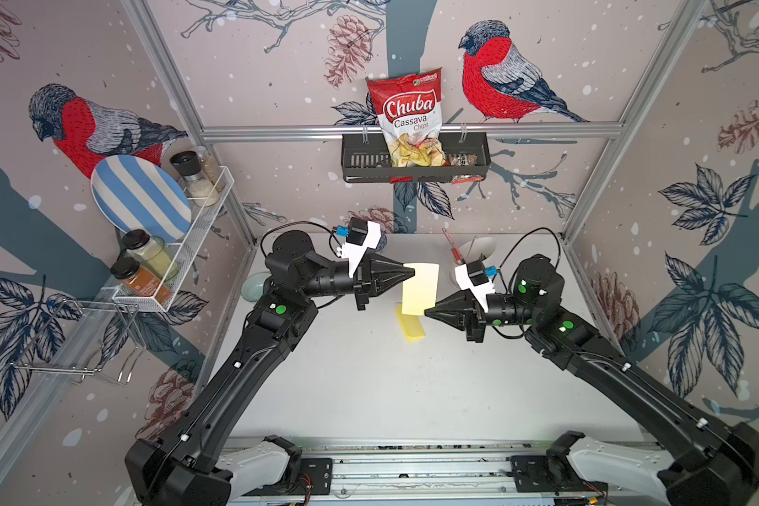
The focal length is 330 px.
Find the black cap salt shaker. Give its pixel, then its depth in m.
(203, 195), 0.847 m
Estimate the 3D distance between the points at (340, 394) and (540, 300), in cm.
60.4
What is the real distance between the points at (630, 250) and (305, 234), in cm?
92.4
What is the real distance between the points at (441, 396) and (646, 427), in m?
0.488
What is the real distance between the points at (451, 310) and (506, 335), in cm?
14.7
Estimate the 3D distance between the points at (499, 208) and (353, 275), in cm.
86.5
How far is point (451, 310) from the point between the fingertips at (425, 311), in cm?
5.2
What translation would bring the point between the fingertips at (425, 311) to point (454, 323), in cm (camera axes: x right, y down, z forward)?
5.4, 2.3, -0.4
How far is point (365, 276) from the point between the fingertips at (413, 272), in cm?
9.1
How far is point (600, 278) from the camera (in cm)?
109.8
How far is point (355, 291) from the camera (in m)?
0.519
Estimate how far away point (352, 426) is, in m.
0.846
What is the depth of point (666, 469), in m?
0.475
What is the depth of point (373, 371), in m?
0.923
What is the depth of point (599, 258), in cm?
111.3
